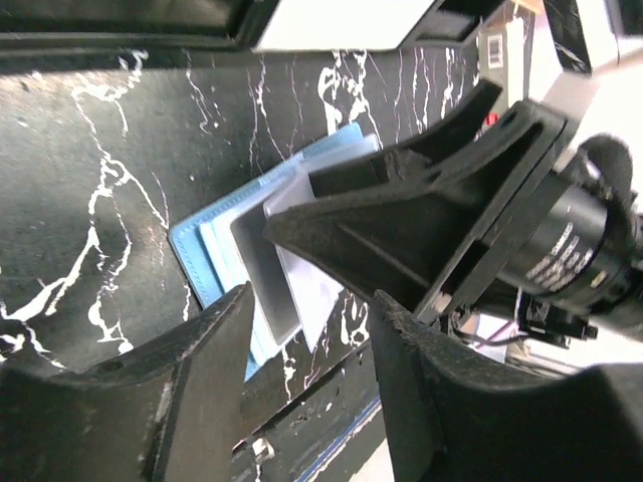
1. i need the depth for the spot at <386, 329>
About 106 mm.
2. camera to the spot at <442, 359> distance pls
About 78 mm.
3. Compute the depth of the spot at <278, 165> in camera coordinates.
About 230 mm.
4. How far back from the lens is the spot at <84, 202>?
About 153 mm.
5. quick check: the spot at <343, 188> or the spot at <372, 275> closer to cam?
The spot at <372, 275>.
